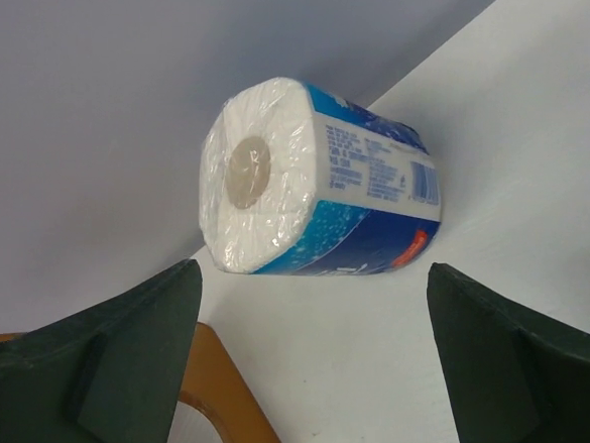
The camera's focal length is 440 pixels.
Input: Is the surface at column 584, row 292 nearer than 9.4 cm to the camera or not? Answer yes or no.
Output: no
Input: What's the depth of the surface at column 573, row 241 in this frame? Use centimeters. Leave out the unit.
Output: 20.9
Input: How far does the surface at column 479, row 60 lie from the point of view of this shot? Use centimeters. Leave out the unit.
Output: 25.7
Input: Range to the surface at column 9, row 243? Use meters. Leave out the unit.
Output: 0.401
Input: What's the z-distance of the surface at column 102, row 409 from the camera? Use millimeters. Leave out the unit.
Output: 85
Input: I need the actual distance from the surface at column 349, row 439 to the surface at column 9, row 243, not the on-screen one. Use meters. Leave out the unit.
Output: 0.333
